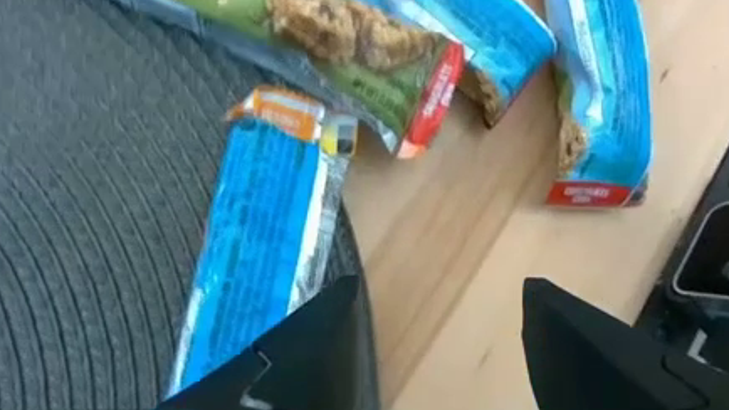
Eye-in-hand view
**Question:** Does the extended centerline of the gripper come within 3 cm of the green bar at (x=262, y=0)?
**Answer:** no

**Question:** Does the TCP fall short of the green bar at (x=262, y=0) after 3 cm along its heading?
**Answer:** yes

